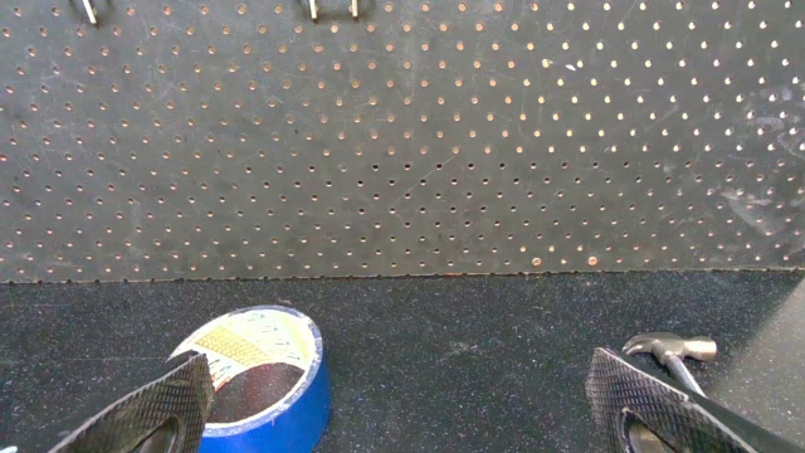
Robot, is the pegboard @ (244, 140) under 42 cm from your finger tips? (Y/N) Y
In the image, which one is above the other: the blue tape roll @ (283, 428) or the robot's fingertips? the robot's fingertips
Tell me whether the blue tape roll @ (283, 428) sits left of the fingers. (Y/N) Y
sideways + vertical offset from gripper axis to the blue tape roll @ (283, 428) 6.2 cm to the left; 11.8 cm down
